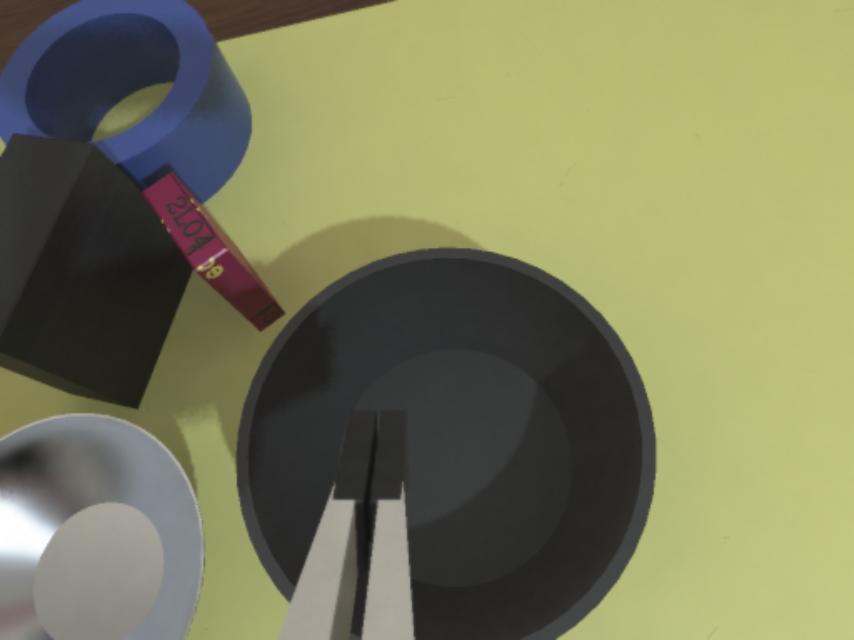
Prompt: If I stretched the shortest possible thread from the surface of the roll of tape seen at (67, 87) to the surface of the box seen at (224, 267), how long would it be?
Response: 3.4 centimeters

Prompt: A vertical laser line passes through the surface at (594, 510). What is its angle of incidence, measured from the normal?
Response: 68°

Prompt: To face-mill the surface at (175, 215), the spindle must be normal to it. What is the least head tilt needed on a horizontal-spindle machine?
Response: 90°

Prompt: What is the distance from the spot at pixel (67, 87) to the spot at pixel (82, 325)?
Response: 15.6 centimeters

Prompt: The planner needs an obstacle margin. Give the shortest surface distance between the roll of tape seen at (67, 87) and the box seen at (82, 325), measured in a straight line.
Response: 0.8 centimeters

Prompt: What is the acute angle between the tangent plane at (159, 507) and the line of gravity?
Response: 53°

